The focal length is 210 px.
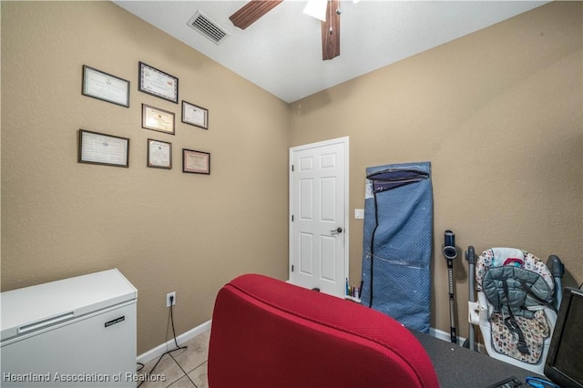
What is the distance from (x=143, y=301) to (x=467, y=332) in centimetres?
288

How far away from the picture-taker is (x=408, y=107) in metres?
2.23

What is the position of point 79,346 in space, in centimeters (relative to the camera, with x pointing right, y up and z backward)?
(-109, -79, -108)

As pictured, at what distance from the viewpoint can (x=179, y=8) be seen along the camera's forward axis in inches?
65.9

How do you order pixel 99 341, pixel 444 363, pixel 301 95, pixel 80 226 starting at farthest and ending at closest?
pixel 301 95, pixel 80 226, pixel 99 341, pixel 444 363

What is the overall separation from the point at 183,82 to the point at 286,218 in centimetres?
206

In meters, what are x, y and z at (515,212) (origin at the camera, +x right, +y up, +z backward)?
(1.83, -0.15, -1.72)

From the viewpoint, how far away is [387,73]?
2346 mm

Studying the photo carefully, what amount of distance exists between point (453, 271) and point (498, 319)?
0.46m

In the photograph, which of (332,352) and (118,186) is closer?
(332,352)

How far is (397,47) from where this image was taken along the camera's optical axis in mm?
2080

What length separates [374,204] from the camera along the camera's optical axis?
7.72 ft

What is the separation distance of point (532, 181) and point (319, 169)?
1959mm

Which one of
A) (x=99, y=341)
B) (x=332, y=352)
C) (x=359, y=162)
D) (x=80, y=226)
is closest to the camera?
(x=332, y=352)

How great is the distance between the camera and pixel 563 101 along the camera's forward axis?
5.16 ft

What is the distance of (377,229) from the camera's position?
225 cm

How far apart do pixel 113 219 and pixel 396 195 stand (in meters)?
2.53

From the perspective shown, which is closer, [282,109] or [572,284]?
[572,284]

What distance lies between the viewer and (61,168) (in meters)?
1.40

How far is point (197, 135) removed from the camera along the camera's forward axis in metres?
2.10

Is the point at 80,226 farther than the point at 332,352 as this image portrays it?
Yes

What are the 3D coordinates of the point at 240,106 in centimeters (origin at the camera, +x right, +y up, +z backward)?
(-61, 105, -251)

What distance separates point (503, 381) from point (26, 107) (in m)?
2.67
